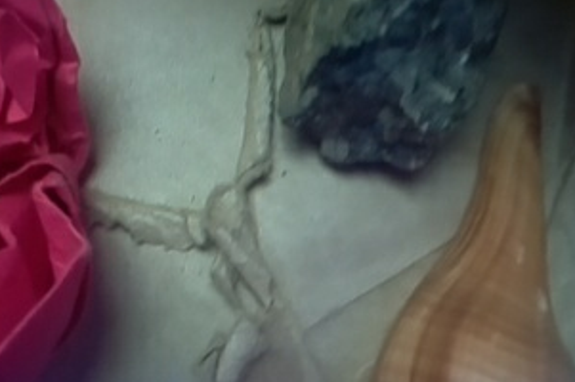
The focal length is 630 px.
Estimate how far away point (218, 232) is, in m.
0.098
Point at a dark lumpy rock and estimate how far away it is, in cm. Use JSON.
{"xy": [396, 12], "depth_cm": 8.1}
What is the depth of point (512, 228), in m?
0.098
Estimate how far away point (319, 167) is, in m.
0.103
